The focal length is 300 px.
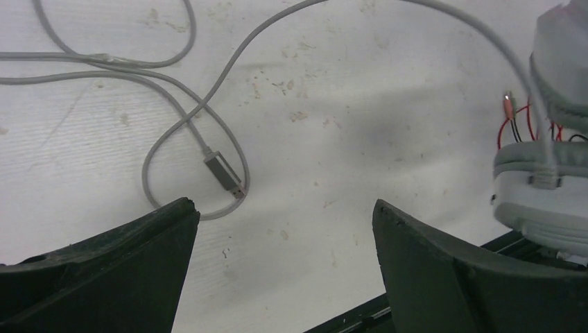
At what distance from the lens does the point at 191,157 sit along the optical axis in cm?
26.8

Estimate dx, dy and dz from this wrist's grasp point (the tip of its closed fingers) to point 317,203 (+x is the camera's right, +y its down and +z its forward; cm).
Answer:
(3.2, 1.9, 17.5)

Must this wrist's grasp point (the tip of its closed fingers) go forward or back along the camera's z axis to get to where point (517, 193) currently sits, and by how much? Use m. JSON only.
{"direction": "forward", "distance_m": 0.021}

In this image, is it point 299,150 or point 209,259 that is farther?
point 299,150

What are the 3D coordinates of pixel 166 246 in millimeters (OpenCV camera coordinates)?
(-48, 29, 113)

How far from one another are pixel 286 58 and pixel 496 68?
1.194 ft

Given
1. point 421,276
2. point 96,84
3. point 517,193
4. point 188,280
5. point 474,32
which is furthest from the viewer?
point 474,32

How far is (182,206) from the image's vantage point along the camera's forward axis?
0.427 feet

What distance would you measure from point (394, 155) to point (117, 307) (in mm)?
344

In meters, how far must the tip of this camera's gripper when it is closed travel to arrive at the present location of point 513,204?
0.133

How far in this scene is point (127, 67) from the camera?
245 mm

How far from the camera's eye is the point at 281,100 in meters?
0.306

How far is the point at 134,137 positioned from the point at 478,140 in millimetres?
457

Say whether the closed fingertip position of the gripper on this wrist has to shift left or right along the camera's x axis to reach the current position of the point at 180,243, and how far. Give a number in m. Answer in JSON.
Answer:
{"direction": "left", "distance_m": 0.042}

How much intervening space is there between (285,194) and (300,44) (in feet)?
0.519

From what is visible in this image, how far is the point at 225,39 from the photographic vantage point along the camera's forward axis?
281 mm

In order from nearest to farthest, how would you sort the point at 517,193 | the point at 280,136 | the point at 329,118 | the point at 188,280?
the point at 517,193, the point at 188,280, the point at 280,136, the point at 329,118

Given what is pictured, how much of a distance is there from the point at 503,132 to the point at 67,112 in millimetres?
563

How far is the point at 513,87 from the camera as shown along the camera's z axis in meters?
0.485

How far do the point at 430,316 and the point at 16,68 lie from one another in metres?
0.295

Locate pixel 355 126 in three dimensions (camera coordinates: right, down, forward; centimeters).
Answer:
(7.3, -5.0, 34.7)

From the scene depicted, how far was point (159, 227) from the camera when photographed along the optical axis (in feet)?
0.352

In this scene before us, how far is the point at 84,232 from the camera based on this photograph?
9.15 inches

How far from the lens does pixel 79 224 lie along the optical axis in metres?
0.231

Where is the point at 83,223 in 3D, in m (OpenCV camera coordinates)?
(-0.163, 0.042, 0.232)

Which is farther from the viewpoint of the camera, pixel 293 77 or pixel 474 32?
pixel 474 32

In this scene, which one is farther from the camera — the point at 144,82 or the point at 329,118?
the point at 329,118
